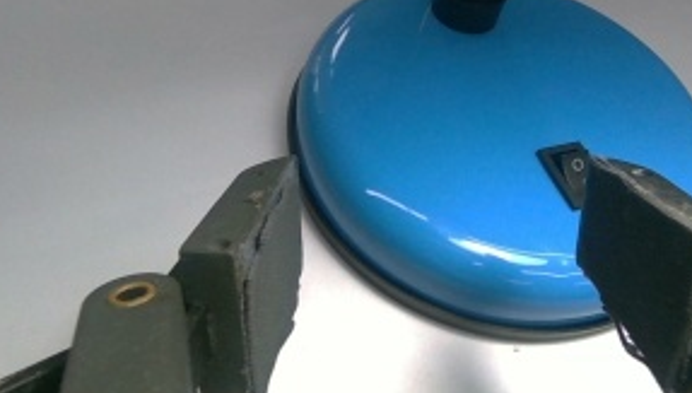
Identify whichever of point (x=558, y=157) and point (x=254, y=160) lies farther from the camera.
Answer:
point (x=254, y=160)
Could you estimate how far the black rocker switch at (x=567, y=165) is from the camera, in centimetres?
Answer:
14.4 centimeters
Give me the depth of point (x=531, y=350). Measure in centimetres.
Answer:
14.0 centimeters
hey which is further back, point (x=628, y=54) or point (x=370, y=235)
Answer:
point (x=628, y=54)
